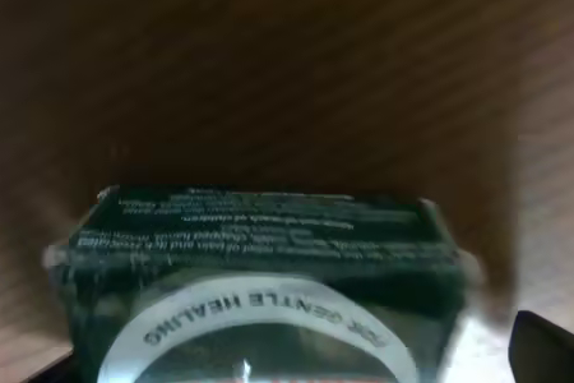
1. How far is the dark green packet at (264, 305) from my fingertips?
~4.0 cm
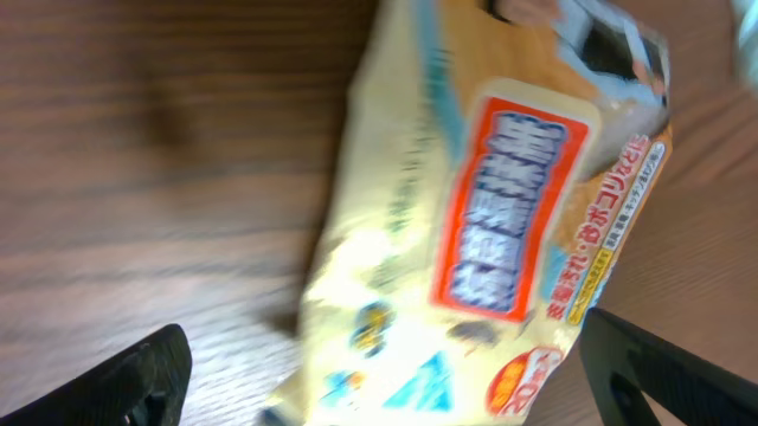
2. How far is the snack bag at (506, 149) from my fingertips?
~9.2 cm
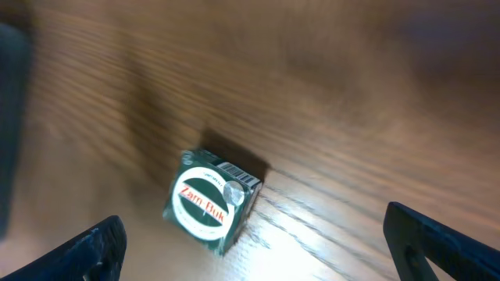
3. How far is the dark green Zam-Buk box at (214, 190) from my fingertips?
~9.7 cm
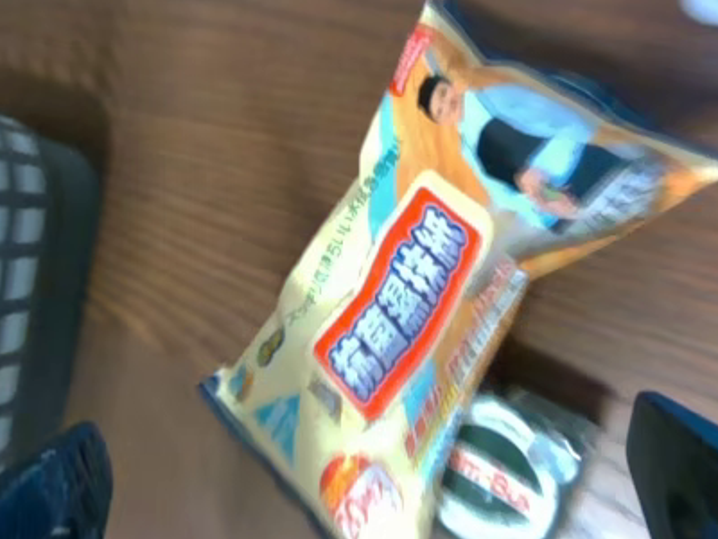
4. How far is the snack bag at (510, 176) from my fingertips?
~11.2 cm
